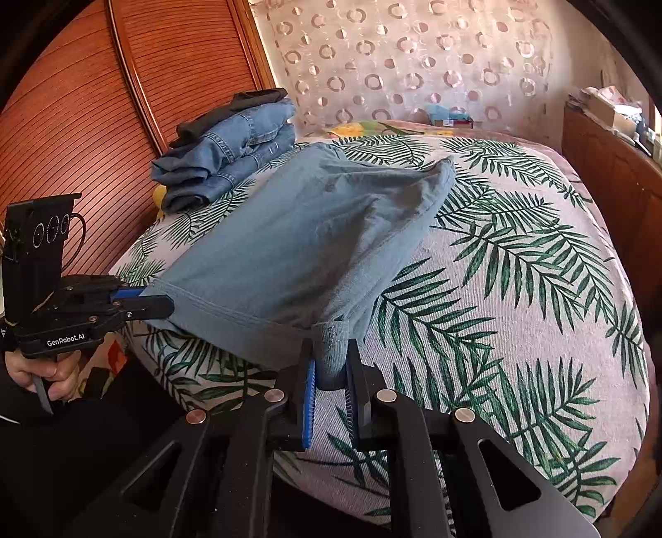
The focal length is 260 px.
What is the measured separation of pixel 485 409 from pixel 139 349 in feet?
0.959

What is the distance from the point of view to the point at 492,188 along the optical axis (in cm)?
24.0

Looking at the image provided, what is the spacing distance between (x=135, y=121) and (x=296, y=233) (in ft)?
3.161

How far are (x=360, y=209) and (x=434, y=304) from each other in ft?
0.346

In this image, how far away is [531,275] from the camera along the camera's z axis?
0.153 m

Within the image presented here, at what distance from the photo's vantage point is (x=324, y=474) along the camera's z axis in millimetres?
108

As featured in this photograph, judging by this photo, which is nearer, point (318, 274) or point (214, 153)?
point (318, 274)

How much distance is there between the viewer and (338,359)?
10.4 centimetres

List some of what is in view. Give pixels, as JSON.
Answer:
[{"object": "curtain", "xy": [413, 62]}, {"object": "slatted wooden wall", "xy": [82, 103]}]

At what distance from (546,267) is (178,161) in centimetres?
49.3

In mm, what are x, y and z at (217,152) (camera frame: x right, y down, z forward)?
(-169, -201, 334)

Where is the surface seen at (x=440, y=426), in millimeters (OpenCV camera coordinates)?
(34, 44, 66)

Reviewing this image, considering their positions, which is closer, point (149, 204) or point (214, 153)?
point (214, 153)

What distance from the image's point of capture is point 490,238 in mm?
189

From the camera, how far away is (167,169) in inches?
13.93

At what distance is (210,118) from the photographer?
32.0 cm

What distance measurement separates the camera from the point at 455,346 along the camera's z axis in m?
0.137

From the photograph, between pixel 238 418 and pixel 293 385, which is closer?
pixel 238 418
